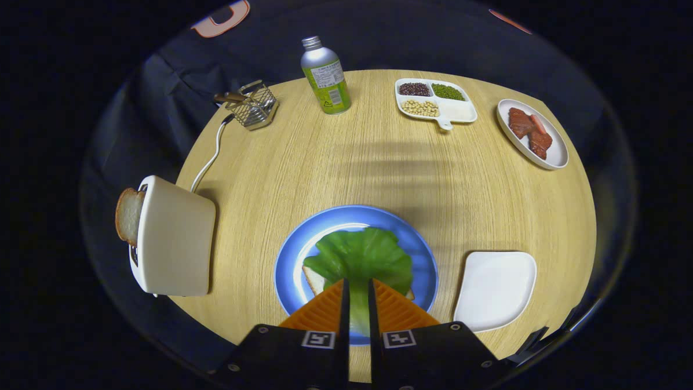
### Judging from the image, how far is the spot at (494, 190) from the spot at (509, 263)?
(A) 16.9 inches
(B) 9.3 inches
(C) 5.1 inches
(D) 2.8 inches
(C) 5.1 inches

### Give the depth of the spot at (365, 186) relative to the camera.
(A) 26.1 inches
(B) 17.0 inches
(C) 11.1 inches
(C) 11.1 inches

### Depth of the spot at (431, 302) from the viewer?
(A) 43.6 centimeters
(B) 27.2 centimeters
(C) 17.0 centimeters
(C) 17.0 centimeters

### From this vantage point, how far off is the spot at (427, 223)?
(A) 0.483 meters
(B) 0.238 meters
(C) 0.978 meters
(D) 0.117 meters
(B) 0.238 meters

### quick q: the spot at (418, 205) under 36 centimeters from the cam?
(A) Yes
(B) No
(A) Yes

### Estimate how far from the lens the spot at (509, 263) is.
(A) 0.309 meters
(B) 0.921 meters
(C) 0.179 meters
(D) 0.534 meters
(C) 0.179 meters

